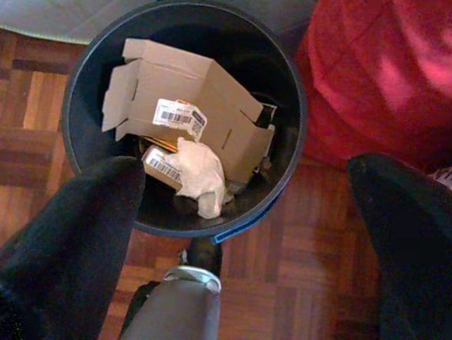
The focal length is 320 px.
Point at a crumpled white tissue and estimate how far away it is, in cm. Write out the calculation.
Location: (200, 174)
Endpoints: (181, 182), (222, 170)
Size in the image = √((222 - 181)² + (182 - 170)²) = 43 px
Real size ≈ 6.1 cm
Depth = focal length × real size / size in the image = 320 × 6.1 / 43 = 45.4 cm
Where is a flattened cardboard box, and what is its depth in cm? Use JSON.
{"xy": [185, 93], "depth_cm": 49.2}
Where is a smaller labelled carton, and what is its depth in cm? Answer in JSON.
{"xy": [159, 166], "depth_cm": 45.0}
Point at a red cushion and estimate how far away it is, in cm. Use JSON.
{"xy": [400, 45], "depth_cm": 26.7}
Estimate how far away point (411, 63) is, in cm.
27.7
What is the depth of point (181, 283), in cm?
28.8
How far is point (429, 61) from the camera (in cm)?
26.4
